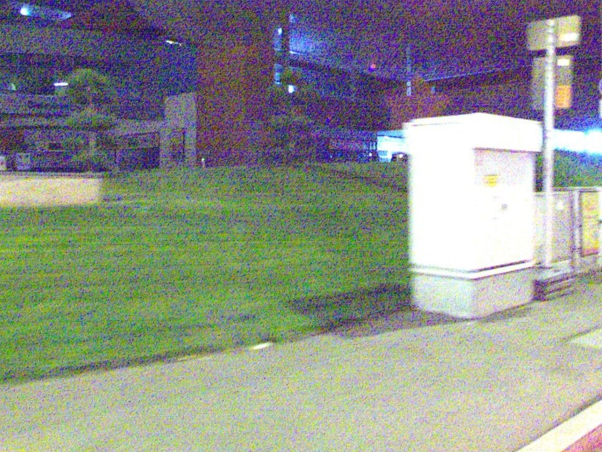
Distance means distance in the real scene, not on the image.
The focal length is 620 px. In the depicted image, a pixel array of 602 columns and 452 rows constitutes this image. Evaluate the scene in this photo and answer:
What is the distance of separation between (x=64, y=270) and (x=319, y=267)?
2844 millimetres

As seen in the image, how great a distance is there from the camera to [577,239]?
28.7 feet

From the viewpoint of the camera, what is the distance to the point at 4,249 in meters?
6.03

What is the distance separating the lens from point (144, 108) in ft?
174

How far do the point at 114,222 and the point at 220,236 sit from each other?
1.28 metres

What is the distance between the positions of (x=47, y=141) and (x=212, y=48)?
2471 cm

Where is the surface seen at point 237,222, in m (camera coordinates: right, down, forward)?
(-0.90, -0.06, 8.73)

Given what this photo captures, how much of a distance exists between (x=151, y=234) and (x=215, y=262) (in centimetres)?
99

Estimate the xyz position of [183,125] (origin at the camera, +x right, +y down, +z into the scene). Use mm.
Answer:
(-10088, -8313, 52359)

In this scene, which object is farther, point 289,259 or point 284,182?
point 284,182

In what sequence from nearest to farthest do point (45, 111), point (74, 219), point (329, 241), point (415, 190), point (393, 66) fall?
point (415, 190) → point (74, 219) → point (329, 241) → point (45, 111) → point (393, 66)

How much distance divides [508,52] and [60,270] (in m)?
51.8

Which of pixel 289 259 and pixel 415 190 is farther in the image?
pixel 289 259

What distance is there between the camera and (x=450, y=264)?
242 inches

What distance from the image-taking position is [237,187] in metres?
12.6

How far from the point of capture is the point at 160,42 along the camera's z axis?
5384 centimetres

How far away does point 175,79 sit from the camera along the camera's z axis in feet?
181

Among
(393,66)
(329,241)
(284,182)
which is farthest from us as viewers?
(393,66)

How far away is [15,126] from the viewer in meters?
61.1

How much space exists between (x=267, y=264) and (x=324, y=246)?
1555 millimetres

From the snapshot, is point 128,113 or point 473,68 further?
point 473,68

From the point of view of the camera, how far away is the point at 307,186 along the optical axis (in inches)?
509

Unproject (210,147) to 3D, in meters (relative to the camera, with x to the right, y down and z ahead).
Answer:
(-7.29, -6.11, 49.42)
